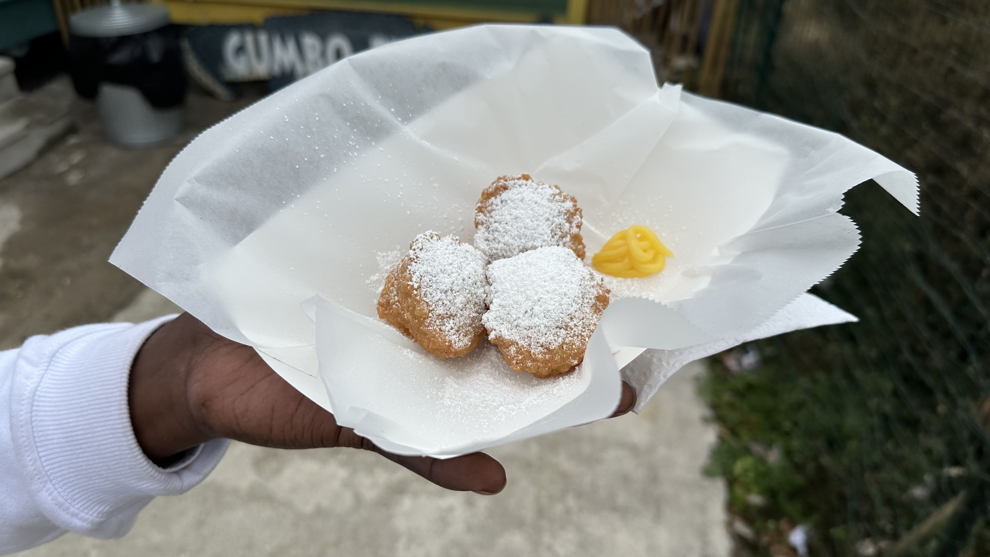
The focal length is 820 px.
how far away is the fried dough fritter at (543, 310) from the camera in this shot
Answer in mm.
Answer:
308 mm
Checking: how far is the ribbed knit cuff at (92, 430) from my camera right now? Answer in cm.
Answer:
30.4 cm
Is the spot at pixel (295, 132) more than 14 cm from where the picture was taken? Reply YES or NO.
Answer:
YES
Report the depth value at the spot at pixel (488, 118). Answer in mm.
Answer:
365 mm
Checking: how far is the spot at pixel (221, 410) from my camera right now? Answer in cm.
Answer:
30.2 cm
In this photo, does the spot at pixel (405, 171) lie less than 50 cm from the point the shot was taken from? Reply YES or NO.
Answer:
YES
